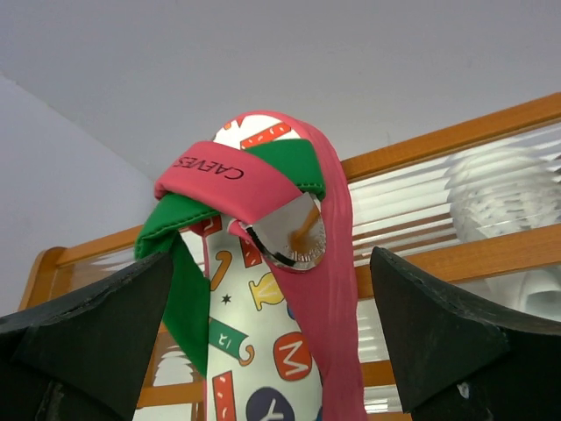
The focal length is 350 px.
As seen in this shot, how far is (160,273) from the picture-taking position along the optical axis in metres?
0.134

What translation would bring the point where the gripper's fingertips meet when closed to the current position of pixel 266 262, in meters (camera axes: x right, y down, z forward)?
(-0.001, 0.003, 0.003)

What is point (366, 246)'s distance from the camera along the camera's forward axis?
0.230 m

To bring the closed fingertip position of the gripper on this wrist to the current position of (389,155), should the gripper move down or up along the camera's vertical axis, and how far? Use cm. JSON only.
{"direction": "up", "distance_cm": 5.9}

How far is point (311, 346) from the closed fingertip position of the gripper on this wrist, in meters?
0.050

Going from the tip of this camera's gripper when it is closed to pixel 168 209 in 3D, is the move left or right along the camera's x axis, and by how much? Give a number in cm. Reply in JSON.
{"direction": "left", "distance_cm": 5.4}

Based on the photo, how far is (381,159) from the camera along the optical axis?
0.239 metres

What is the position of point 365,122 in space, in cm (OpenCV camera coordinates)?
(11.8, -12.8, 48.7)

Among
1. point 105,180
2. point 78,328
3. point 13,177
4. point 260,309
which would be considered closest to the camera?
point 78,328

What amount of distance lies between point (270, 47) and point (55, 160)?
426mm

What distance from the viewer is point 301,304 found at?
16.0cm

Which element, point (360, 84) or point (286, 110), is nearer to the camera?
point (360, 84)

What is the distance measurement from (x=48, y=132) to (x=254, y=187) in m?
0.572

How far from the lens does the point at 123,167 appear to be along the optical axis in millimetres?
701

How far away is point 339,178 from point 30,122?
56.5 centimetres

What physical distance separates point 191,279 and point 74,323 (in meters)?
0.119

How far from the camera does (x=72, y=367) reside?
7.9cm

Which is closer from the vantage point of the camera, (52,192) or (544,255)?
(544,255)

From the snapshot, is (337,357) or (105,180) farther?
(105,180)

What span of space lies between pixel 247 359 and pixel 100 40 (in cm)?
44.7

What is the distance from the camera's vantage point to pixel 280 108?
50.0cm

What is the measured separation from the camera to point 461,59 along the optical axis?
0.377 m

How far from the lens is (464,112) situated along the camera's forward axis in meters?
0.443

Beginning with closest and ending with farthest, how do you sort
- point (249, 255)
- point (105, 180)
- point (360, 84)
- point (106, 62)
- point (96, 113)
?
point (249, 255)
point (360, 84)
point (106, 62)
point (96, 113)
point (105, 180)

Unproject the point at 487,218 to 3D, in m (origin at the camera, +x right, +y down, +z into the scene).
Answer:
(0.152, 0.004, 0.254)

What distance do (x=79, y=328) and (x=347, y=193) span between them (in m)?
0.173

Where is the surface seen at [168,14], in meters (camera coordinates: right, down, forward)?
(-0.128, -0.224, 0.388)
